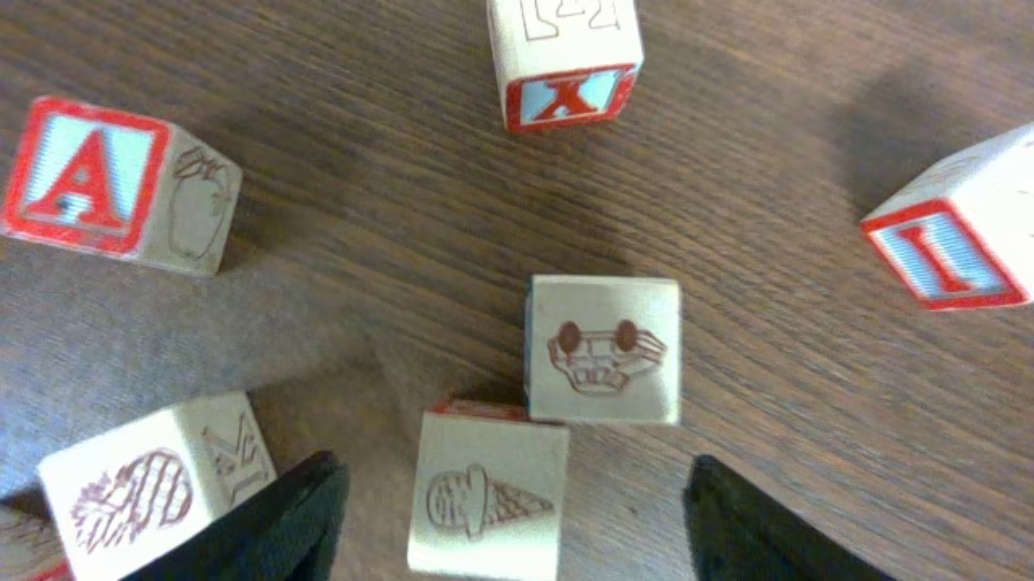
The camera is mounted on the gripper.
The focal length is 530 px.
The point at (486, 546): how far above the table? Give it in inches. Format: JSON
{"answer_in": 1.3}
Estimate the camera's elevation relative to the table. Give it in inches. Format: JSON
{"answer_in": 5.6}
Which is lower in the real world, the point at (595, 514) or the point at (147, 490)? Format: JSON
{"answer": "point at (595, 514)"}
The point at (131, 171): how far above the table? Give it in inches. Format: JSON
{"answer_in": 1.3}
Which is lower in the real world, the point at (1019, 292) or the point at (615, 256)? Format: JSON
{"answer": "point at (615, 256)"}
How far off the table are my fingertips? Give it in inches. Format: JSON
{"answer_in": 1.7}
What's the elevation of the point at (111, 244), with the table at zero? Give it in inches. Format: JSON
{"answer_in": 1.3}
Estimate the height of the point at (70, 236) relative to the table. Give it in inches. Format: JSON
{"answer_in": 1.3}
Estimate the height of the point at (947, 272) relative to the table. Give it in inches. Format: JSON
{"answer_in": 0.6}
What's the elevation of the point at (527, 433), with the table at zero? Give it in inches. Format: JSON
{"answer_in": 1.3}
